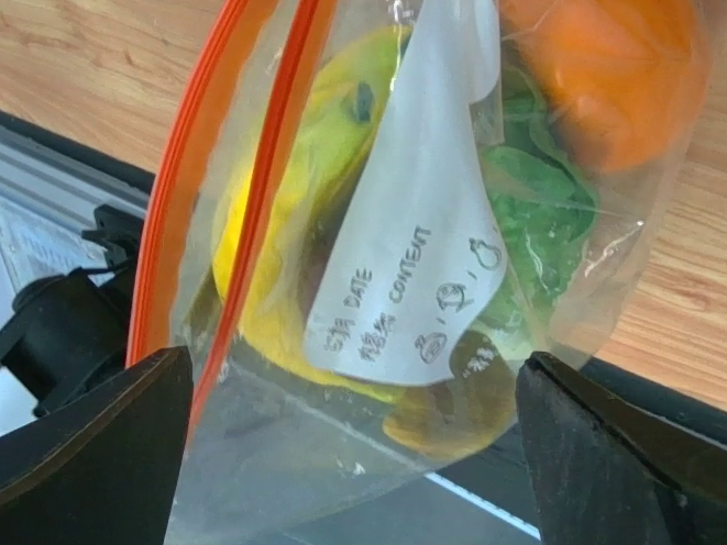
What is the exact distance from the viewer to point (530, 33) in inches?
8.28

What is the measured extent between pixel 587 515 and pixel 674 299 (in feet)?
0.867

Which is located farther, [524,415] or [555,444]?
[524,415]

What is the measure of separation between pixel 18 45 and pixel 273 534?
1.712 feet

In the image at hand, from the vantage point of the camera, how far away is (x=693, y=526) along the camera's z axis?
7.0cm

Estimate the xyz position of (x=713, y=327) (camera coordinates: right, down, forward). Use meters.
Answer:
(0.164, 0.026, 0.334)

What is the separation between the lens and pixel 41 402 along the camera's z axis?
0.459m

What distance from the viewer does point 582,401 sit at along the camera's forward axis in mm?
108

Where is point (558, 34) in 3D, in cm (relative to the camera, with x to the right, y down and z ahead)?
(5.7, -7.0, 20.9)

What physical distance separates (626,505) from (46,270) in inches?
29.17

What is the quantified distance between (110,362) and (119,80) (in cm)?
19.9

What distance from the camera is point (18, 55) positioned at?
1.847ft

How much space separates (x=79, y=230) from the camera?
0.644 metres

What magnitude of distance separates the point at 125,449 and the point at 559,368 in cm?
7.4

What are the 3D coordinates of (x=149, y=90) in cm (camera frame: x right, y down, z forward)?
(-14.8, -12.6, 48.7)

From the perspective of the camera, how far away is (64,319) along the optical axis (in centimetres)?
46.2

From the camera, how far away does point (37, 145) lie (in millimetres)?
631

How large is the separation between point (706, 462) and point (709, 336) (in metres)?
0.282

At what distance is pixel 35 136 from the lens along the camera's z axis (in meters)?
0.628
